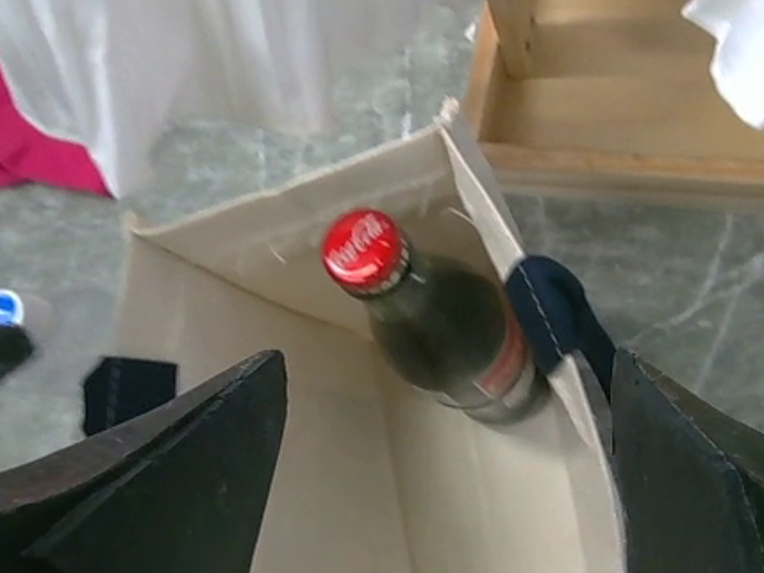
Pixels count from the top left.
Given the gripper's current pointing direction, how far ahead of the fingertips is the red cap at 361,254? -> ~2.7 in
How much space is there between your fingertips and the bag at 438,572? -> ~13.9 in
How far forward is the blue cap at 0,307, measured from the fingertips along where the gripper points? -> ~5.0 in
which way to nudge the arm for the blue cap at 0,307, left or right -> left
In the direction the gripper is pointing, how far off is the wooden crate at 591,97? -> ~14.5 in
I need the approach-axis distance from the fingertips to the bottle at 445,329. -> ~3.3 in
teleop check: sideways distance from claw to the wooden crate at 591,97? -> 3.8 in right
